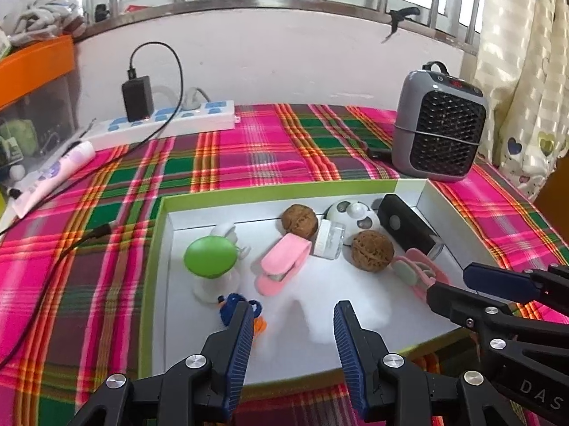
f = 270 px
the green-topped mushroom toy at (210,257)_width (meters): 0.026
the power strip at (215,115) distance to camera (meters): 0.349
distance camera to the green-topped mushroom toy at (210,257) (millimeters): 158
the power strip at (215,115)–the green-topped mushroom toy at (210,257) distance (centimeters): 27.4
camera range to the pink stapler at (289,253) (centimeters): 17.5
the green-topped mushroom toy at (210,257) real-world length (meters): 0.039
